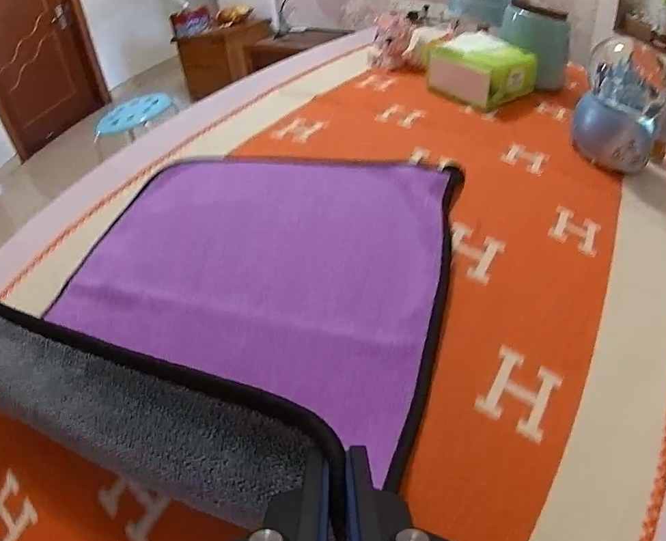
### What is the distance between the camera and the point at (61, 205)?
The point at (61, 205) sits about 40.7 centimeters away.

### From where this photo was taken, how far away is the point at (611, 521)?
15.5 centimeters from the camera.

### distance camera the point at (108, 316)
About 27.1 centimeters from the camera.

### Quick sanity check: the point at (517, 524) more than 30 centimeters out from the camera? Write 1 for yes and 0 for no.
0

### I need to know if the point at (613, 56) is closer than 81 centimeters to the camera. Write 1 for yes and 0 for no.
1

